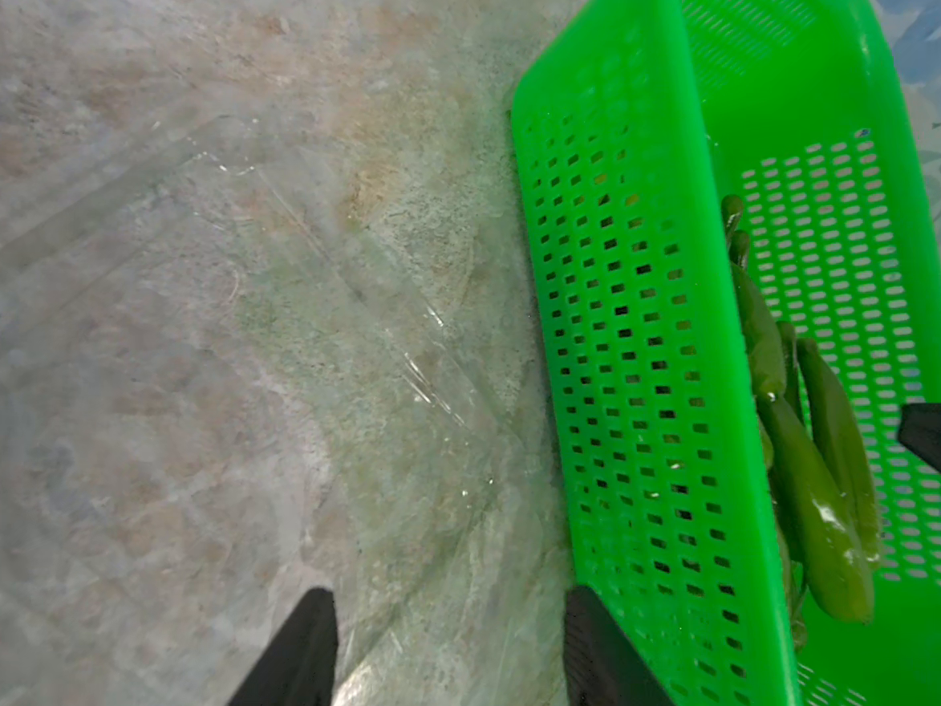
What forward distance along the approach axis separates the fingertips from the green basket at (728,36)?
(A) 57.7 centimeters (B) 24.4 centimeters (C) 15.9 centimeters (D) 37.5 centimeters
(B) 24.4 centimeters
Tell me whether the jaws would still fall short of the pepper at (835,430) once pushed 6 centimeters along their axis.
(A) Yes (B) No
(A) Yes
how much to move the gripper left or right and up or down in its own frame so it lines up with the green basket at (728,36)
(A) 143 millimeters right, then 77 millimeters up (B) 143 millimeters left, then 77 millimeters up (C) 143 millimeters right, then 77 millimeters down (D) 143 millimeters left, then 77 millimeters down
(A) 143 millimeters right, then 77 millimeters up
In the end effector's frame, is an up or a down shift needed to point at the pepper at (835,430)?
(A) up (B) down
(B) down
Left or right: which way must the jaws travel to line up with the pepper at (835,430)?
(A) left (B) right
(B) right
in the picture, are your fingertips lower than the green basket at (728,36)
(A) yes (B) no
(A) yes
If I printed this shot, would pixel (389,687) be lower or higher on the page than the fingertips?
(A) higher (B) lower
(B) lower
